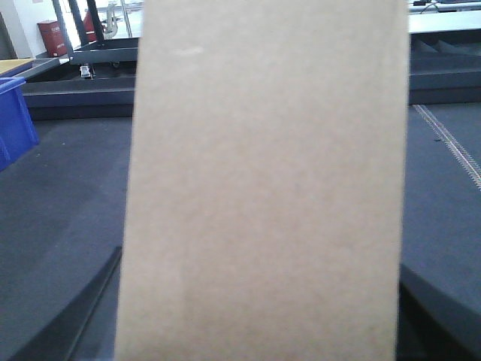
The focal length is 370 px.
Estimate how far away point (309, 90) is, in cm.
7.6
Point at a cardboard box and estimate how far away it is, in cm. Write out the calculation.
Location: (263, 195)
Edge pixels: (129, 174), (402, 187)
Apparent span = √((402 − 129)² + (187 − 174)²) = 273 px
Physical span ≈ 5.6 cm
Distance = focal length × physical span ÷ apparent span = 370 × 5.6 ÷ 273 = 7.6 cm
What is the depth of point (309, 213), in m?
0.07
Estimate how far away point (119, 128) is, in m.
1.04
